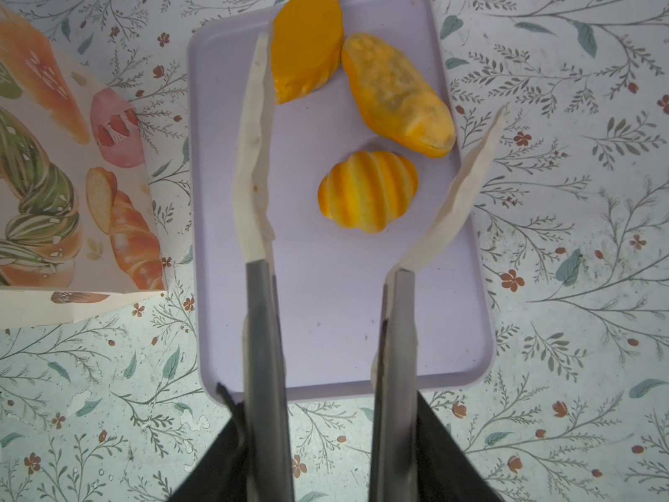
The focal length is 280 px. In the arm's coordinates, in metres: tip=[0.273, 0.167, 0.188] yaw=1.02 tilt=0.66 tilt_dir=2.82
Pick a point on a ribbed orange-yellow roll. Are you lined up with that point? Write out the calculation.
Ribbed orange-yellow roll: pixel (367, 189)
Spot straight below the gripper: (365, 337)
Gap right in the picture ≈ 0.008 m
Gap up in the picture ≈ 0.114 m
Picture right, in the arm's axes = (cos(yaw), sin(yaw)) = (cos(1.02), sin(1.02)) = (0.523, 0.852)
Picture up, in the arm's axes = (-sin(yaw), cos(yaw)) = (-0.852, 0.523)
Move = gap right · picture right + gap up · picture up = 0.008 · (0.523, 0.852) + 0.114 · (-0.852, 0.523) = (-0.093, 0.066) m
Target = tip + move = (0.273, 0.167) + (-0.093, 0.066) = (0.180, 0.233) m
Distance to move = √((-0.093)² + 0.066²) = 0.114 m
Lined up (within 0.02 m)? 0.114 ≥ 0.02, so no
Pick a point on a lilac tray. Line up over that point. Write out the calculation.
Lilac tray: pixel (334, 264)
Spot straight below the gripper: (365, 337)
Gap right in the picture ≈ -0.028 m
Gap up in the picture ≈ 0.064 m
Picture right, in the arm's axes = (cos(yaw), sin(yaw)) = (cos(1.02), sin(1.02)) = (0.523, 0.852)
Picture up, in the arm's axes = (-sin(yaw), cos(yaw)) = (-0.852, 0.523)
Move = gap right · picture right + gap up · picture up = -0.028 · (0.523, 0.852) + 0.064 · (-0.852, 0.523) = (-0.069, 0.010) m
Target = tip + move = (0.273, 0.167) + (-0.069, 0.010) = (0.204, 0.177) m
Distance to move = √((-0.069)² + 0.010²) = 0.070 m
Lined up already (within 0.02 m)? 0.070 ≥ 0.02, so no
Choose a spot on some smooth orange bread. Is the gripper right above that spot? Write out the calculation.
Smooth orange bread: pixel (403, 110)
Spot straight below the gripper: (365, 337)
Gap right in the picture ≈ 0.040 m
Gap up in the picture ≈ 0.184 m
Picture right, in the arm's axes = (cos(yaw), sin(yaw)) = (cos(1.02), sin(1.02)) = (0.523, 0.852)
Picture up, in the arm's axes = (-sin(yaw), cos(yaw)) = (-0.852, 0.523)
Move = gap right · picture right + gap up · picture up = 0.040 · (0.523, 0.852) + 0.184 · (-0.852, 0.523) = (-0.136, 0.130) m
Target = tip + move = (0.273, 0.167) + (-0.136, 0.130) = (0.137, 0.297) m
Distance to move = √((-0.136)² + 0.130²) = 0.188 m
Lined up (within 0.02 m)? 0.188 ≥ 0.02, so no
